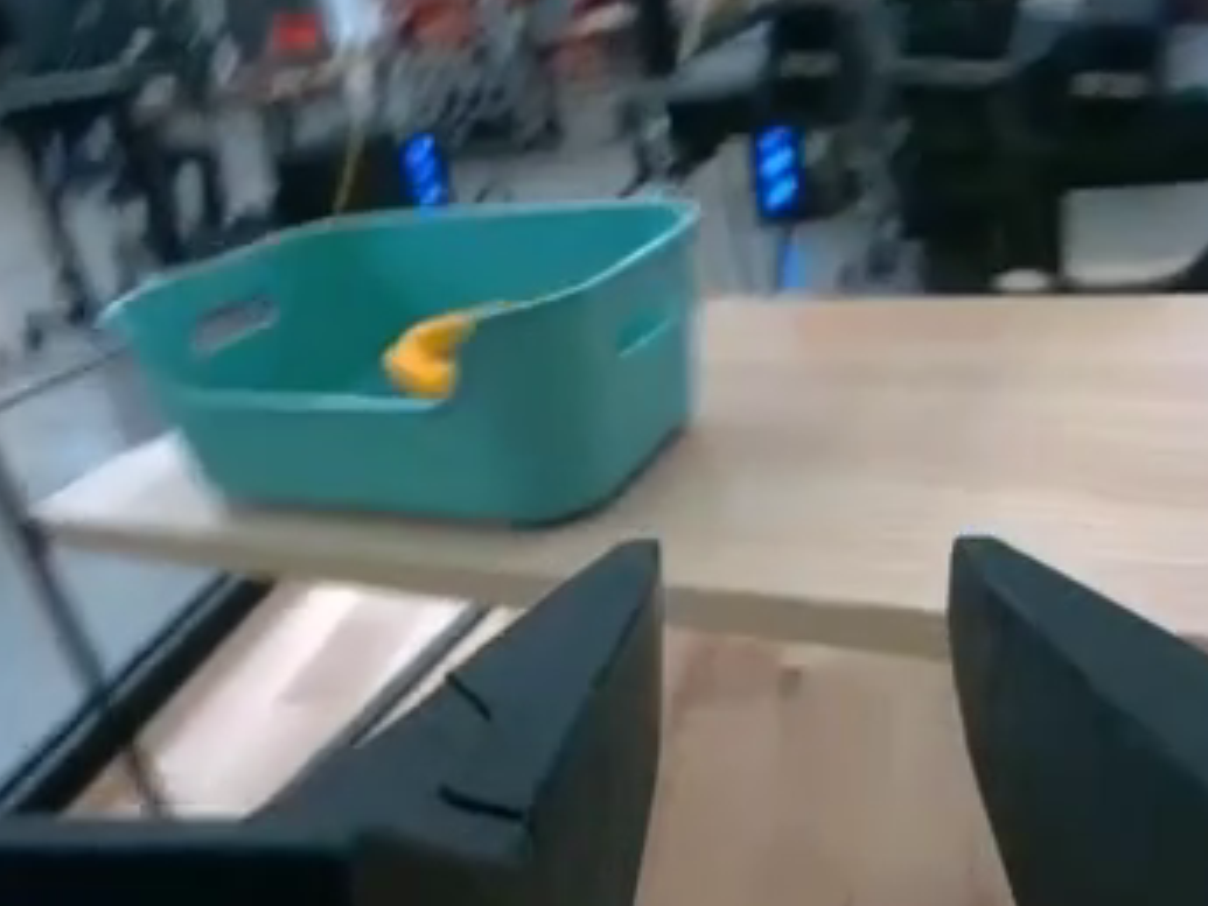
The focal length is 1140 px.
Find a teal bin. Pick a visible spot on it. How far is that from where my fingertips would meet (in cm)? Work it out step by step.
Where the fingertips would meet: at (815, 579), depth ~ 11.0 cm
Teal bin: at (260, 334), depth ~ 36.3 cm
Ahead = object depth - fingertip depth = 36.3 - 11.0 = 25.3 cm
Right of the fingertips ~ -15.4 cm
Down from the fingertips ~ -3.4 cm
Distance = sqrt(ahead**2 + right**2 + down**2) = sqrt(25.3**2 + (-15.4)**2 + (-3.4)**2) = 29.8 cm
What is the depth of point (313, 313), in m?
0.379
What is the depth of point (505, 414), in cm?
27.2
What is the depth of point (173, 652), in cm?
51.4
